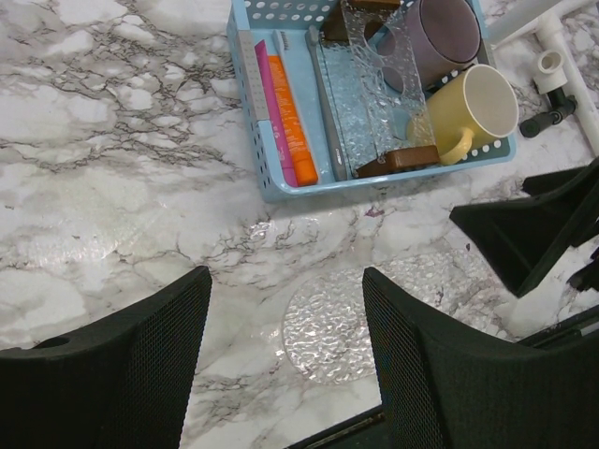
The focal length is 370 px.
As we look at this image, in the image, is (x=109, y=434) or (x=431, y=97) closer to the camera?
(x=109, y=434)

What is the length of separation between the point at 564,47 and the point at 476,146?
34.9 cm

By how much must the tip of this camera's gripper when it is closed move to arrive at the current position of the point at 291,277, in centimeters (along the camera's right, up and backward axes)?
(-0.5, -3.1, -23.1)

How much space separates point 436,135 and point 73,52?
0.368 meters

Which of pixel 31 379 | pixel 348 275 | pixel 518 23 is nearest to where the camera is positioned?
pixel 31 379

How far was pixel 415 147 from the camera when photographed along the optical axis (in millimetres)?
370

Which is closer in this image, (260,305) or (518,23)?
(260,305)

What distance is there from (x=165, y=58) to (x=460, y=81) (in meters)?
0.296

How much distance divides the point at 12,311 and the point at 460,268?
0.466 meters

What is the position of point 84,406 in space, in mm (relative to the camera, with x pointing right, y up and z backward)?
(-39, -32, -65)

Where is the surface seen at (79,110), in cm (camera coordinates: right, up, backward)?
(-20.1, 10.6, -32.6)

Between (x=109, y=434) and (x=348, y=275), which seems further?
(x=348, y=275)

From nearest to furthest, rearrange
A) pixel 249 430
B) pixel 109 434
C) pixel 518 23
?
pixel 109 434, pixel 249 430, pixel 518 23

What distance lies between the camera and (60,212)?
1.017ft

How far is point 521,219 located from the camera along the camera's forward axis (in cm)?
22.6

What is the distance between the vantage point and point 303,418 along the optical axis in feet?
1.198

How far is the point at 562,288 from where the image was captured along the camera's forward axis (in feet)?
1.754

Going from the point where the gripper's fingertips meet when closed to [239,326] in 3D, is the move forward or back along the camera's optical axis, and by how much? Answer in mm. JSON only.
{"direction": "forward", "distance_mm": 204}

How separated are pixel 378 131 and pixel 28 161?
12.31 inches

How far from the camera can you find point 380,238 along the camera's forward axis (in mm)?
426

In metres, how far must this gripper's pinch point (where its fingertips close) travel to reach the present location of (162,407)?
0.066

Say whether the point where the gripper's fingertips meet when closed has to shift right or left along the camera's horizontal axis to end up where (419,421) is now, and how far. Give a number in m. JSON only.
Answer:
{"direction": "right", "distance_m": 0.032}

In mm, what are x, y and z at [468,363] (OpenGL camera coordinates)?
(25, -21, -56)

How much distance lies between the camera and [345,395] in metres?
0.385

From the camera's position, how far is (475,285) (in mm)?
471

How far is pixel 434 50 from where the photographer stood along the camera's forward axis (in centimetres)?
37.8

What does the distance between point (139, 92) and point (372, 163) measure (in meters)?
0.238
